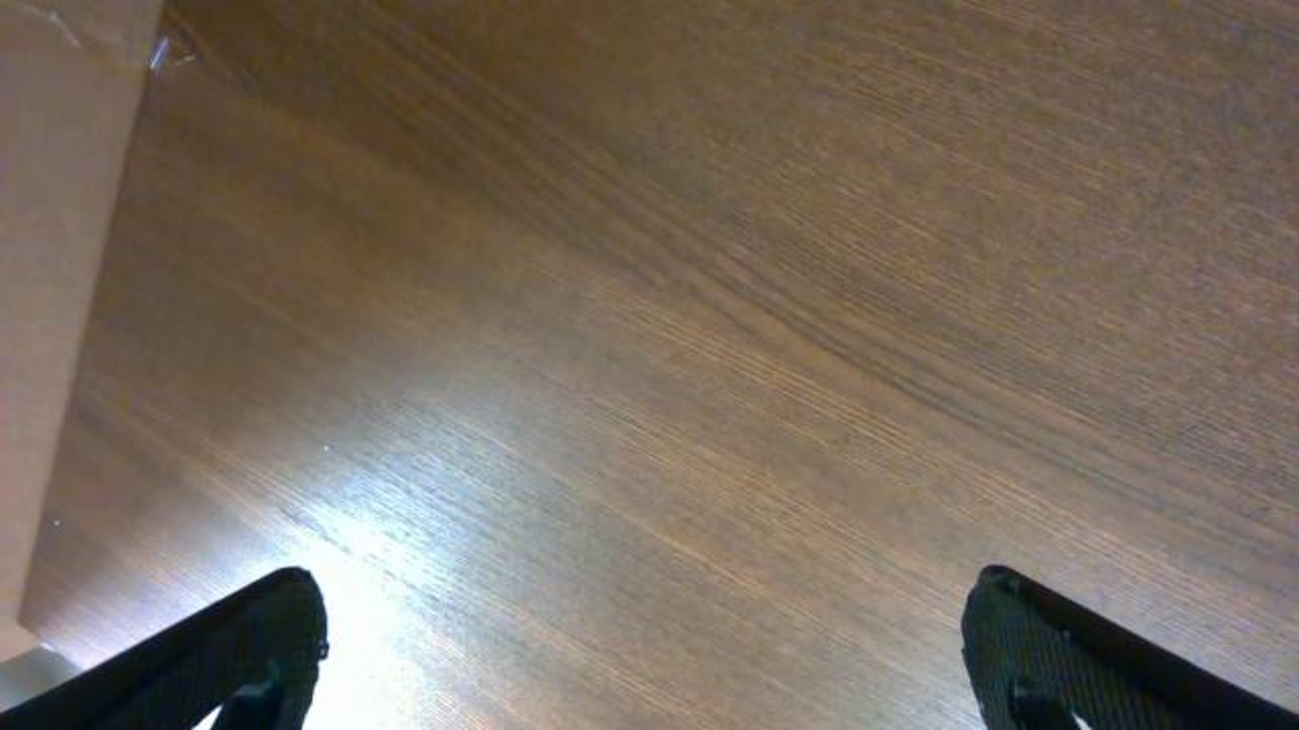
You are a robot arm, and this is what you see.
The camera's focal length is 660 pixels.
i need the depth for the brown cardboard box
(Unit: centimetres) 32.3 cm
